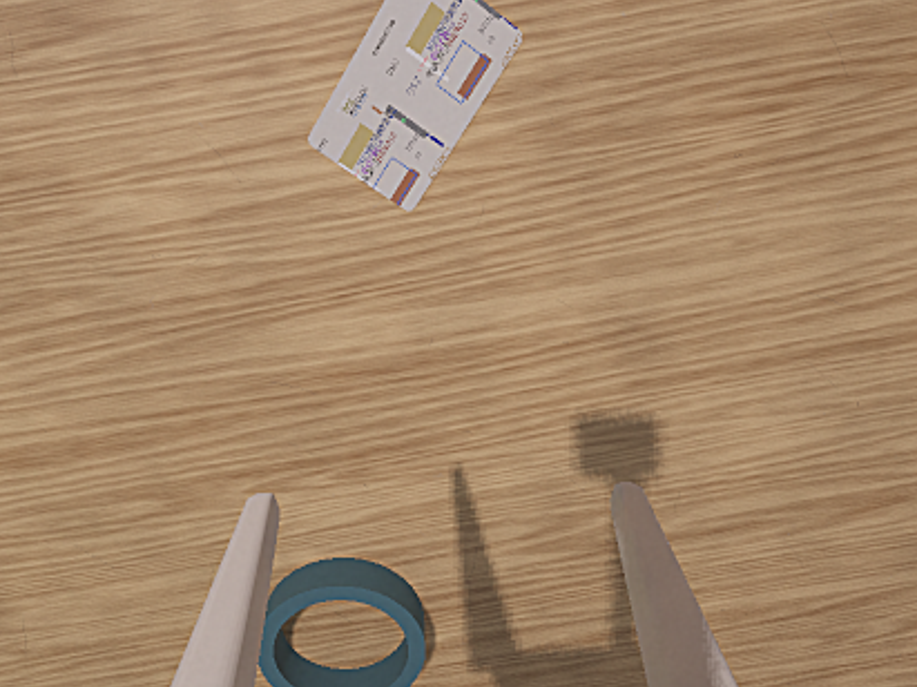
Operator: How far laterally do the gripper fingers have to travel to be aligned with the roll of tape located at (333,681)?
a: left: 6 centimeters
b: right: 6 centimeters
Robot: a: left: 6 centimeters
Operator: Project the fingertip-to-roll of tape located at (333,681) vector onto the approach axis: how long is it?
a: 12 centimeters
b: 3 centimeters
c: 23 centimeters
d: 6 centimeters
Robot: d: 6 centimeters
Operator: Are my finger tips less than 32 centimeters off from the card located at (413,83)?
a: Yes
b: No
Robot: a: Yes
